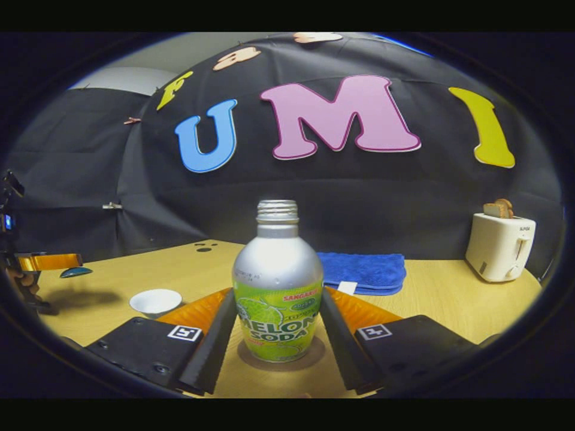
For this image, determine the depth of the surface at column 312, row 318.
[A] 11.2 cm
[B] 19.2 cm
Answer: A
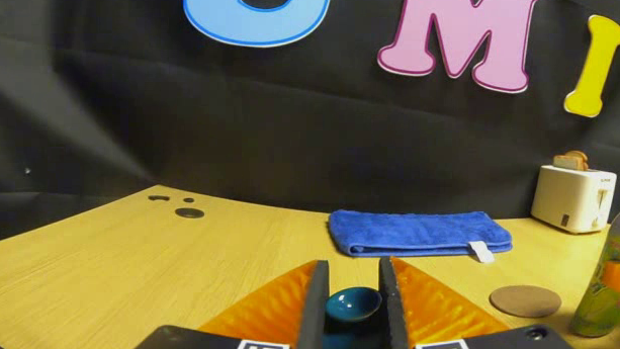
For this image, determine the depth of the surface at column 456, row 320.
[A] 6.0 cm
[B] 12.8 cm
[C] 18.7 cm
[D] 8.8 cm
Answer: D
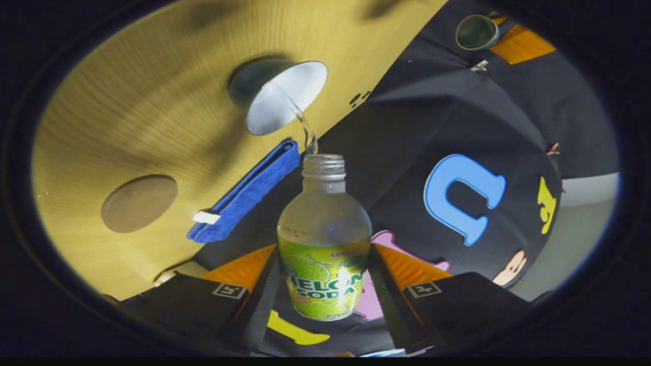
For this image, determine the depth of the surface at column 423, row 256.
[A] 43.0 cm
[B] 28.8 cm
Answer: A
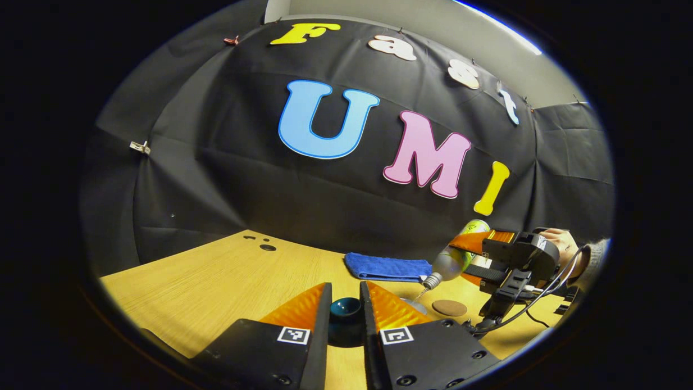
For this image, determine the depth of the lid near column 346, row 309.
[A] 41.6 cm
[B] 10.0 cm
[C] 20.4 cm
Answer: B
